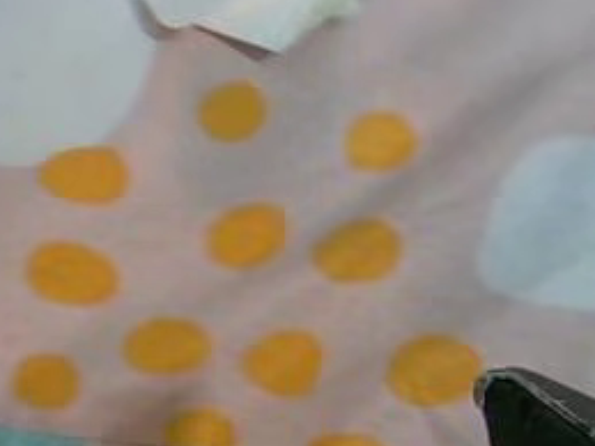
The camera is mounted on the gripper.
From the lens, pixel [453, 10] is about 20.5 cm away.
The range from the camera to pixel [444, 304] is 20.0 cm.
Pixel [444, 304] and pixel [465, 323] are 0.6 cm apart.
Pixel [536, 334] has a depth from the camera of 20.1 cm.
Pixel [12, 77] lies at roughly 20.2 cm from the camera.
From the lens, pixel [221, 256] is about 20.0 cm away.
